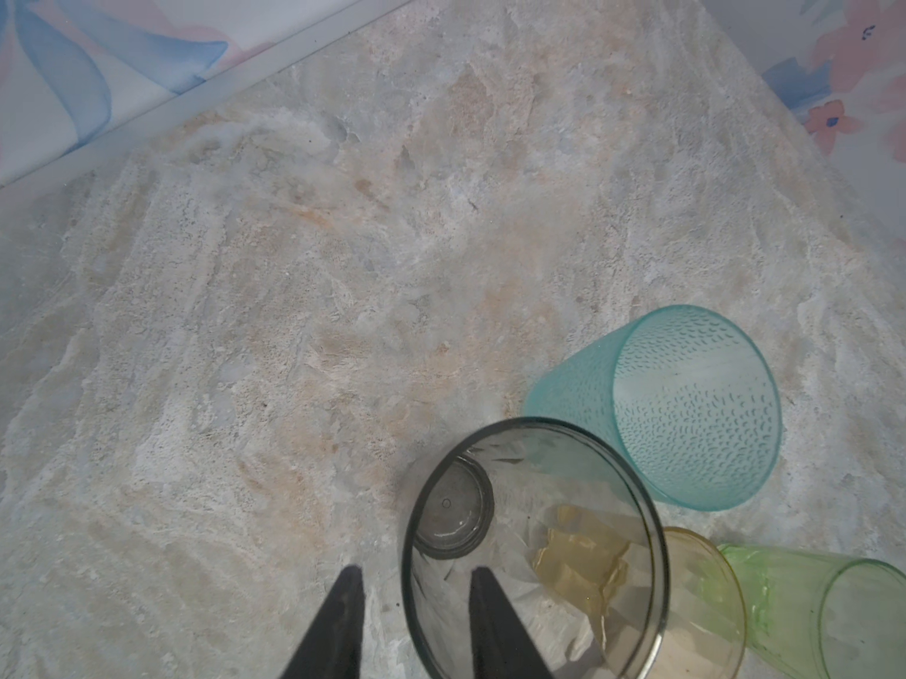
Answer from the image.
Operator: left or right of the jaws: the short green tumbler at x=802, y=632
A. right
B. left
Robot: A
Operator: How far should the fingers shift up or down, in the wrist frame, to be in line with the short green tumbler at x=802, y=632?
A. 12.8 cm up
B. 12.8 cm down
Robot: B
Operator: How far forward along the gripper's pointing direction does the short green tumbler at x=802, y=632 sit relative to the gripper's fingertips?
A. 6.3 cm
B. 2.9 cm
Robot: A
